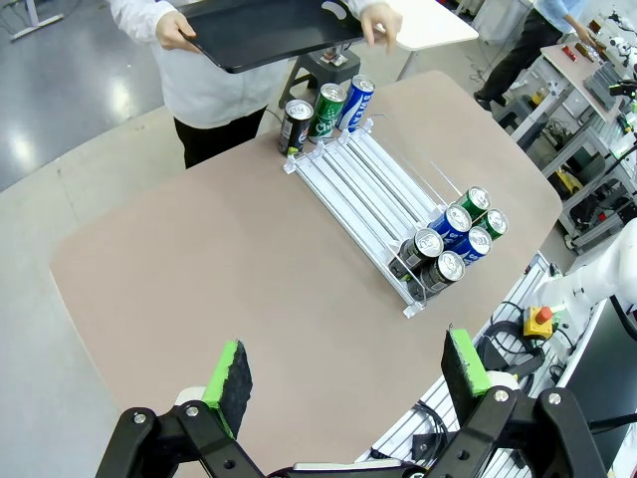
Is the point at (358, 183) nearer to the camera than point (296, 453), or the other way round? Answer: Point (296, 453), it seems.
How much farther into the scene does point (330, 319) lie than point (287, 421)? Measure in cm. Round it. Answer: 9 centimetres.
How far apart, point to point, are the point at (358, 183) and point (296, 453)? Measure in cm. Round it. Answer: I'd say 52 centimetres.
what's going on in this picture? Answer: a robot gripper is over a tan table with drink cans on and beside a sloped white rack, while a person in a white top holds a black tray at the far side.
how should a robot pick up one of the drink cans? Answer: grip it gently around its sides and keep it steady so it doesn't get dented or knock over the cans next to it.
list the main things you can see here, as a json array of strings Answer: ["drink cans", "sloped white rack with lanes", "black tray", "tan table", "person in a white top", "black gripper fingers with green edges", "another person in the background", "cables"]
